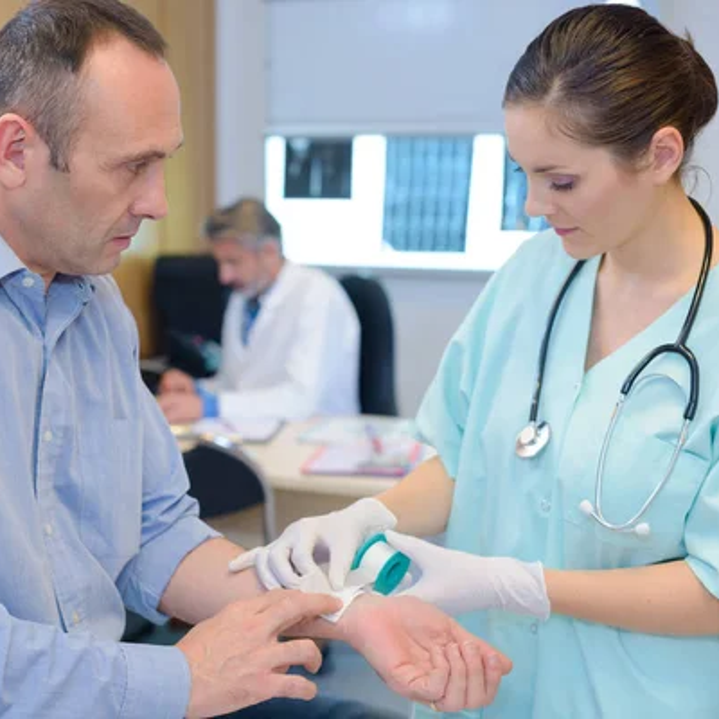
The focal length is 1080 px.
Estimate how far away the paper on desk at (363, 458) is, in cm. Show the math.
Opposite edges: (312, 455), (422, 459)
Physical span ≈ 28.7 cm
Span in the image = √((422 - 312)² + (459 - 455)²) = 110 px
Depth = focal length · physical span / span in the image = 1080 · 28.7 / 110 = 281.8 cm
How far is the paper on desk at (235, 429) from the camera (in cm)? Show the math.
Opposite edges: (171, 427), (282, 427)
Physical span ≈ 31.8 cm
Span in the image = 282 - 171 = 111 px
Depth = focal length · physical span / span in the image = 1080 · 31.8 / 111 = 309.4 cm
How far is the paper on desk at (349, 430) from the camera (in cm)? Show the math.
Opposite edges: (298, 434), (412, 424)
Physical span ≈ 32.8 cm
Span in the image = √((412 - 298)² + (434 - 424)²) = 114 px
Depth = focal length · physical span / span in the image = 1080 · 32.8 / 114 = 310.7 cm
